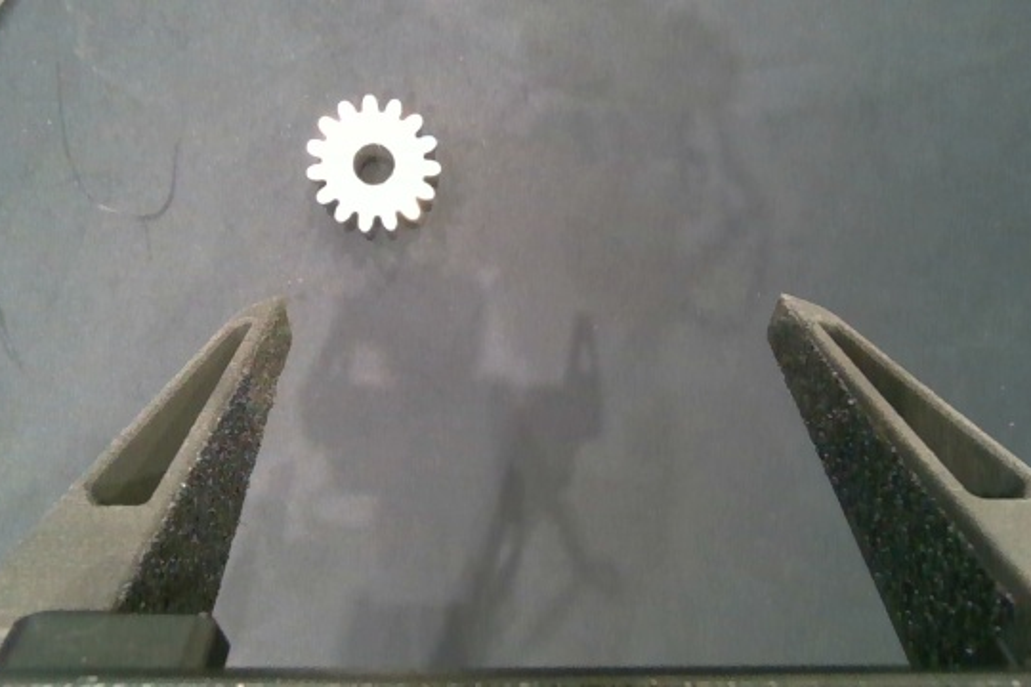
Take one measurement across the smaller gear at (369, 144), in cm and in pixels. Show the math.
True size ≈ 4.6 cm
Edges: (363, 98), (381, 225)
Size in pixels = √((381 − 363)² + (225 − 98)²) = 128 px
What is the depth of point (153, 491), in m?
0.085
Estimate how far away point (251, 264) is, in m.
0.259
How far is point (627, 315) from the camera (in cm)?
27.3
